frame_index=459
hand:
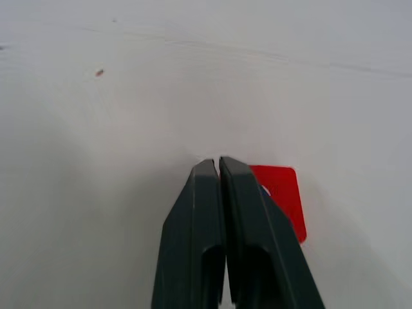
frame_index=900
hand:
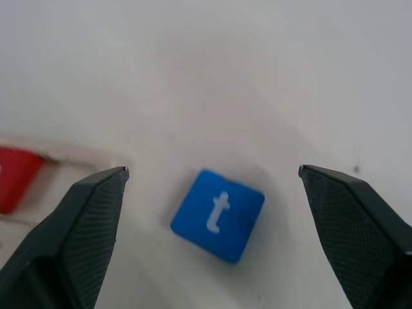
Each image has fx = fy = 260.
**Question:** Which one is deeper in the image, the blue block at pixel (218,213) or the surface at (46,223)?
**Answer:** The blue block at pixel (218,213) sits farther back.

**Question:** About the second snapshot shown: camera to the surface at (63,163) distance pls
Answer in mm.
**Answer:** About 141 mm from the camera.

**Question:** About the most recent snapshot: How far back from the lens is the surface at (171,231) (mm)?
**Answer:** Around 124 mm.

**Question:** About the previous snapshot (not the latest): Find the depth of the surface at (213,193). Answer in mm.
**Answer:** I'd say 68 mm.

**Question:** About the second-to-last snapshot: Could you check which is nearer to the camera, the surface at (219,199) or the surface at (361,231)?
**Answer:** It's the surface at (219,199).

